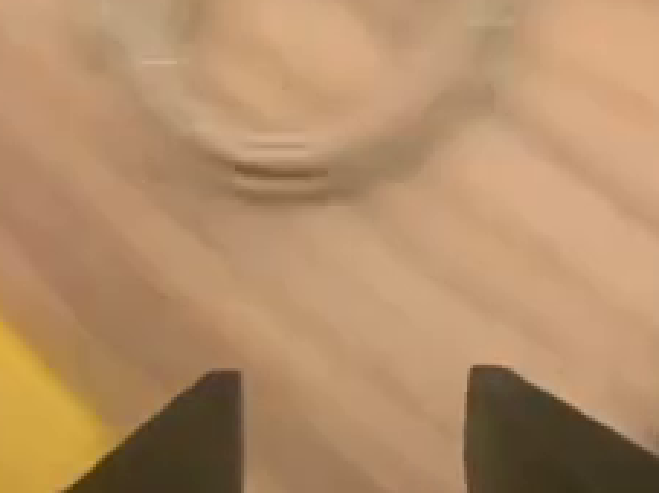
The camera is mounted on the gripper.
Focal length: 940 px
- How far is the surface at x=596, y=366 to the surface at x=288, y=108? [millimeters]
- 132 mm
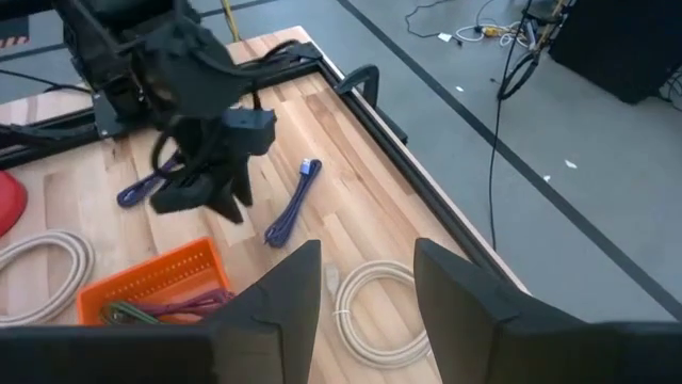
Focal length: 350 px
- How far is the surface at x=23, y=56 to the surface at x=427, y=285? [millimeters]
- 2933 mm
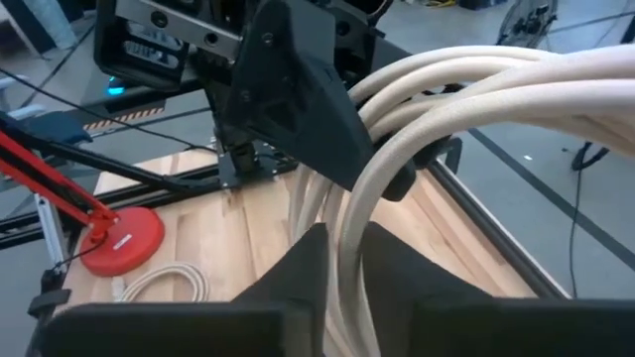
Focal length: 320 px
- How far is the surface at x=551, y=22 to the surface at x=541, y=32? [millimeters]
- 94 mm
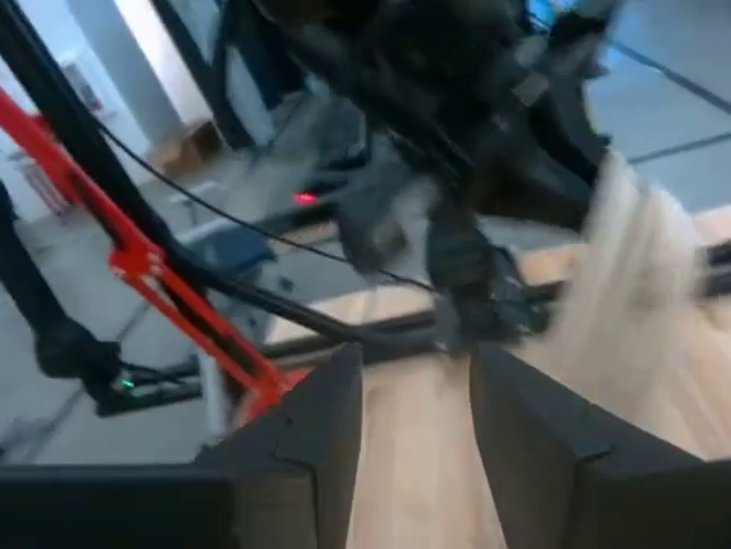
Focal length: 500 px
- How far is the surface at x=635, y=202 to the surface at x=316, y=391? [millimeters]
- 172 mm
